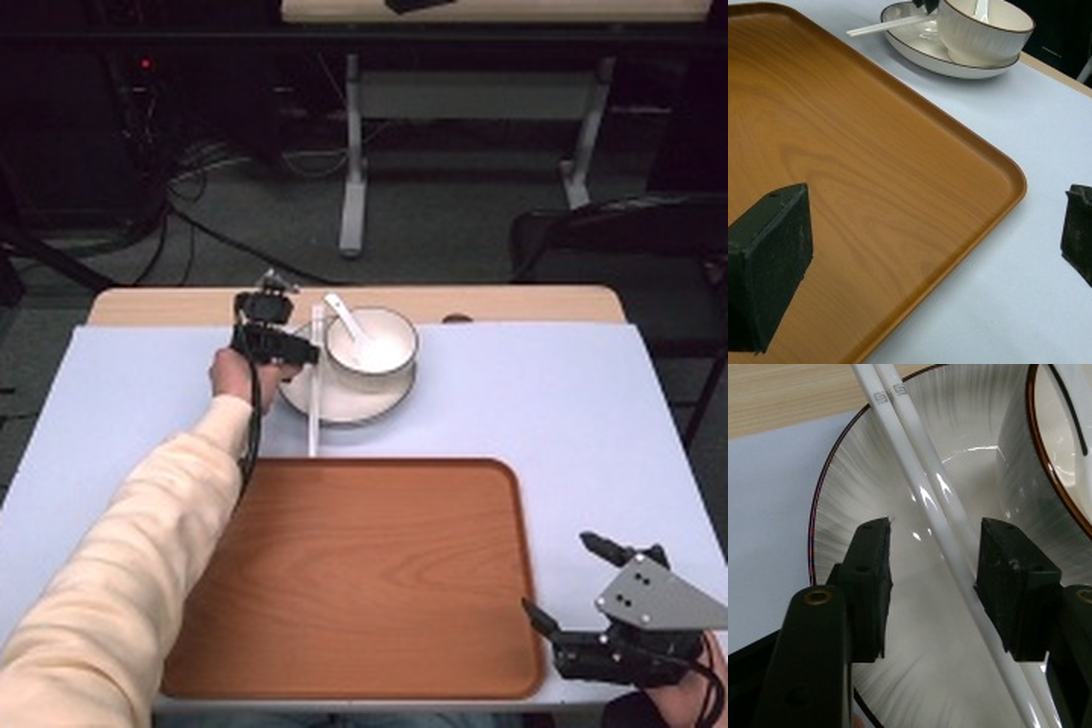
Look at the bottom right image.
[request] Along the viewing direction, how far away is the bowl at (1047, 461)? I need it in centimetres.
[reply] Roughly 8.3 centimetres.
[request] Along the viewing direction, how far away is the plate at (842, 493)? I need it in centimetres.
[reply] Roughly 12.6 centimetres.
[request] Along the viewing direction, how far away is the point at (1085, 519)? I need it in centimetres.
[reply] Roughly 7.9 centimetres.
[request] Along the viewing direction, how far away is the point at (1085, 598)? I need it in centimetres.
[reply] Roughly 7.0 centimetres.
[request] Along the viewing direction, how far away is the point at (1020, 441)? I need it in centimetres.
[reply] Roughly 9.3 centimetres.
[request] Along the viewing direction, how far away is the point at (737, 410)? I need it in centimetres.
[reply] Roughly 17.8 centimetres.
